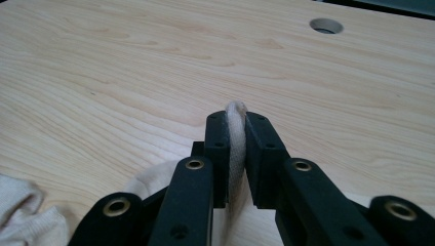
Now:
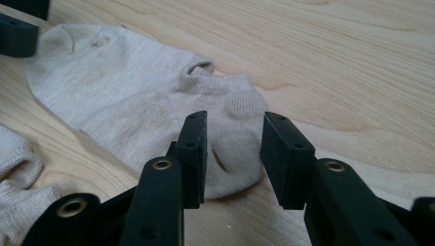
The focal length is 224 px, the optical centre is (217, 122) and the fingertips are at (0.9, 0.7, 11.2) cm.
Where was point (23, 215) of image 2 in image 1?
[37, 227]
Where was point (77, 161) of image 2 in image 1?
[69, 191]
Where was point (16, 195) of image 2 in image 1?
[27, 218]
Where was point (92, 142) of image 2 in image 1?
[78, 177]
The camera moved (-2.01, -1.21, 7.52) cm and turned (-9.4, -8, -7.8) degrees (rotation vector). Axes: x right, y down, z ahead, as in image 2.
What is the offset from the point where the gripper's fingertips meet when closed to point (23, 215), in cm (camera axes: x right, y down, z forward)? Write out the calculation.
Match in image 1: (37, 227)
Lens distortion: small
Without the rotation = (37, 227) rotated by (9.4, 8, 7.8) degrees = (82, 158)
Disparity in x = 82 - 23 = 59 px
Pixels from centre = 82 - 217 = -135 px
Depth = (focal length · move right - pixels from centre · move ahead) / disparity = (224 · (-2.01) - (-135) · 7.52) / 59 = (-450.24 - (-1015.2)) / 59 = 564.96 / 59 = 9.6 cm
Right of the camera ≈ -8.4 cm
Down from the camera ≈ 4.1 cm
From the fingertips = (right, down, depth) - fingertips = (-8.4, 4.1, 9.6) - (0.9, 0.7, 11.2) = (-9.3, 3.4, -1.6) cm
Between the fingers? no
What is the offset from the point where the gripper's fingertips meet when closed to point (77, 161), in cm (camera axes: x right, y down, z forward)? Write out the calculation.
Match in image 1: (69, 191)
Lens distortion: small
Without the rotation = (69, 191) rotated by (9.4, 8, 7.8) degrees = (109, 132)
Disparity in x = 109 - 77 = 32 px
Pixels from centre = 109 - 217 = -108 px
Depth = (focal length · move right - pixels from centre · move ahead) / disparity = (224 · (-2.01) - (-108) · 7.52) / 32 = (-450.24 - (-812.16)) / 32 = 361.92 / 32 = 11.3 cm
Right of the camera = (x - centre x) · depth / focal length = (77 - 217) · 11.3 / 224 = -7.1 cm
Down from the camera = (y - centre y) · depth / focal length = (161 - 122) · 11.3 / 224 = 2.0 cm
From the fingertips = (right, down, depth) - fingertips = (-7.1, 2.0, 11.3) - (0.9, 0.7, 11.2) = (-8.0, 1.3, 0.1) cm
Between the fingers? no
